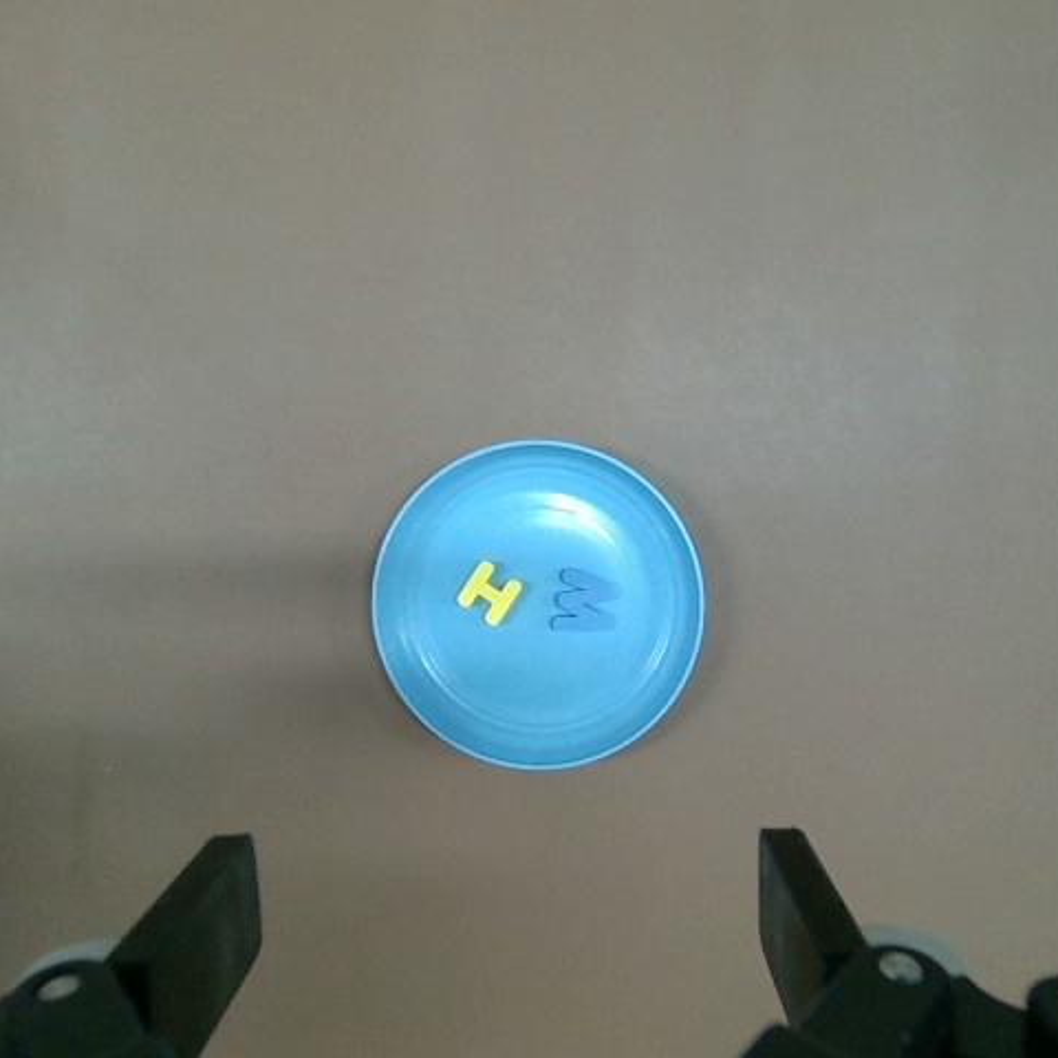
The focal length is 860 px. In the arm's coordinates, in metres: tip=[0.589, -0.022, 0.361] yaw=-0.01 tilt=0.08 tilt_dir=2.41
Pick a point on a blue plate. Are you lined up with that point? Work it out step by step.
Blue plate: at (541, 583)
Where the gripper would land: (581, 594)
Error right in the picture ≈ -0.025 m
Error up in the picture ≈ 0.008 m
Picture right, in the arm's axes = (cos(yaw), sin(yaw)) = (cos(-0.01), sin(-0.01)) = (1.000, -0.010)
Picture up, in the arm's axes = (-sin(yaw), cos(yaw)) = (0.010, 1.000)
Move = error right * picture right + error up * picture up = -0.025 * (1.000, -0.010) + 0.008 * (0.010, 1.000) = (-0.025, 0.008) m
New position = tip + move = (0.589, -0.022) + (-0.025, 0.008) = (0.564, -0.014) m
Length of the move = sqrt((-0.025)^2 + 0.008^2) = 0.026 m
Lined up (within 0.02 m)? 0.026 >= 0.02, so no
